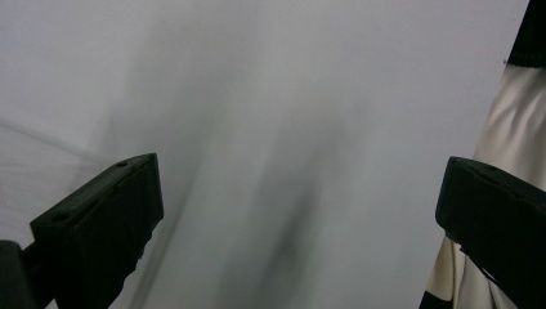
**Question:** Tell me the distance from the viewpoint to the surface at 143,209. A rough figure will do. Write numbers in words.
**Answer:** Eight centimetres.

**Question:** Are the camera and the surface at 254,110 separated by more than 8.3 centimetres? (Y/N)
**Answer:** Y.

**Question:** how far is it the surface at 421,264 to the surface at 509,71
A rough figure will do. Write numbers in words.
**Answer:** Fifteen centimetres.

**Question:** How far does the camera sit from the surface at 146,258? A rough figure will do. Write numbers in words.
**Answer:** Sixteen centimetres.

**Question:** please estimate depth for the surface at 421,264
A rough figure will do. Write numbers in words.
**Answer:** Seventeen centimetres.

